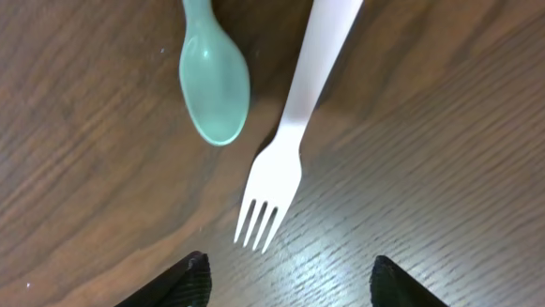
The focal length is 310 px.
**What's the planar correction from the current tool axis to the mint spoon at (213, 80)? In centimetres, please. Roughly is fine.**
It's 3 centimetres left and 5 centimetres up in the gripper's frame.

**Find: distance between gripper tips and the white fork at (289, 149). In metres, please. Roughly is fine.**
Something like 0.07 metres.

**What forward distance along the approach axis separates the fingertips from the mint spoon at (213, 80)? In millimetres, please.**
About 73 millimetres, forward only.

